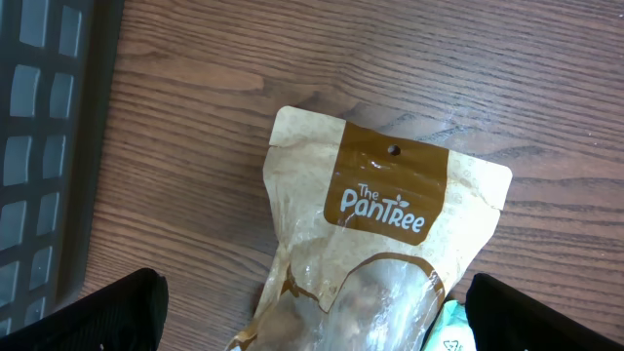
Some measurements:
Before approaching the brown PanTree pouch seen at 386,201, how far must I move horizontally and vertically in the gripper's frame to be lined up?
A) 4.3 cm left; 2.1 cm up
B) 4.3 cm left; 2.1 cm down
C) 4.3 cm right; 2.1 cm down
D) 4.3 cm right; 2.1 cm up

C

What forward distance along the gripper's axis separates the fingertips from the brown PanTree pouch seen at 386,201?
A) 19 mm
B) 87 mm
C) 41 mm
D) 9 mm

B

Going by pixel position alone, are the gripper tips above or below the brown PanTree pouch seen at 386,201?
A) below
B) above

A

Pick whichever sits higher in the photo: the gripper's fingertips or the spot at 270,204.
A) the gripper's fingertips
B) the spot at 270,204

B

